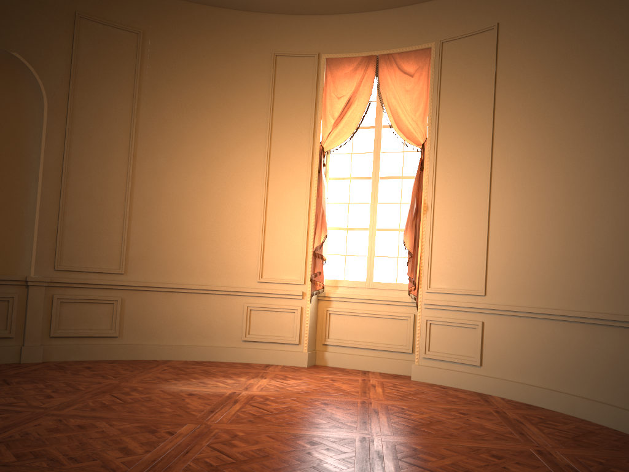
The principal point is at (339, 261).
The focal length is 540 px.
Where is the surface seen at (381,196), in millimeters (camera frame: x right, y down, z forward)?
(503, -775, 6513)

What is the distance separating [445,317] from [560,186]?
1775 mm

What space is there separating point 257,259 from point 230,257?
0.32 metres

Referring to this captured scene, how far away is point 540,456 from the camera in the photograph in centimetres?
338

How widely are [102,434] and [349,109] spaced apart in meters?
4.53

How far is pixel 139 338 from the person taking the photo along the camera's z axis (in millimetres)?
6246

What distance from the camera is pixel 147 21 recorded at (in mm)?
6335

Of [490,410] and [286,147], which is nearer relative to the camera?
[490,410]

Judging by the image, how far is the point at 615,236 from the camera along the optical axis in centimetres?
439

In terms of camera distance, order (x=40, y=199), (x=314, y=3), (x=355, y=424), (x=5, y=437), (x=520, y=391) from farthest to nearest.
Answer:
1. (x=314, y=3)
2. (x=40, y=199)
3. (x=520, y=391)
4. (x=355, y=424)
5. (x=5, y=437)

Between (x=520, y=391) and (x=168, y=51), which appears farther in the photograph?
(x=168, y=51)

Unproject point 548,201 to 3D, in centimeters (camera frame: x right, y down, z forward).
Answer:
(193, -55, 504)

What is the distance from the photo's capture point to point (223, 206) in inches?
258

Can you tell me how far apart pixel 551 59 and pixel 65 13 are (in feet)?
16.6

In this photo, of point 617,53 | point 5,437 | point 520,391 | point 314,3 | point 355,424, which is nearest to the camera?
point 5,437

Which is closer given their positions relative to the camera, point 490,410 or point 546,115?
point 490,410

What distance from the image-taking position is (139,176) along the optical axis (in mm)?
6272

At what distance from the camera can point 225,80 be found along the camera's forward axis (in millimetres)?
6599

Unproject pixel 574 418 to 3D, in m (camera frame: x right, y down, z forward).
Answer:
(1.96, 1.31, 4.54)

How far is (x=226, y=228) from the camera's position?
21.5 feet

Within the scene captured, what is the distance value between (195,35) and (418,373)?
4737 millimetres

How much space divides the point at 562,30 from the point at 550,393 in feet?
10.9

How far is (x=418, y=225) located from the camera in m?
6.00
